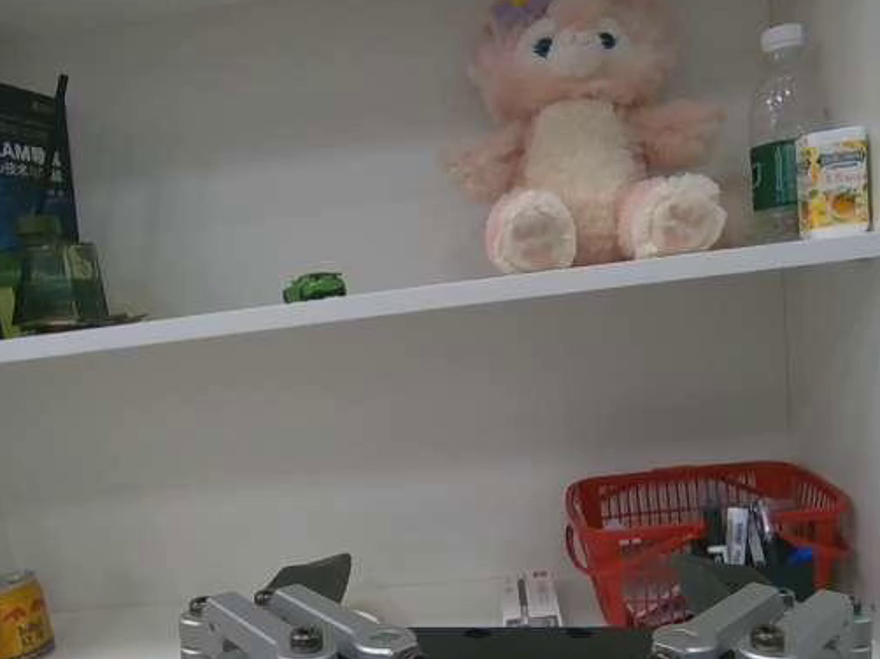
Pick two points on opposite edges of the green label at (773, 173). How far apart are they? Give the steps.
Actual span ≈ 5.4 cm
Edge pixels: (772, 143), (775, 207)
Apparent span = sqrt((775 - 772)^2 + (207 - 143)^2) = 64 px
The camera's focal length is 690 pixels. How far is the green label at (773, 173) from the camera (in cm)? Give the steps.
Depth = focal length * actual span / apparent span = 690 * 5.4 / 64 = 58.2 cm
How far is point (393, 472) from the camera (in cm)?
80.9
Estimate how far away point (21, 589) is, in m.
0.731
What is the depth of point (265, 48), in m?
0.735
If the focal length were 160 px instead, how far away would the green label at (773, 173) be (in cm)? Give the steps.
Depth = focal length * actual span / apparent span = 160 * 5.4 / 64 = 13.5 cm
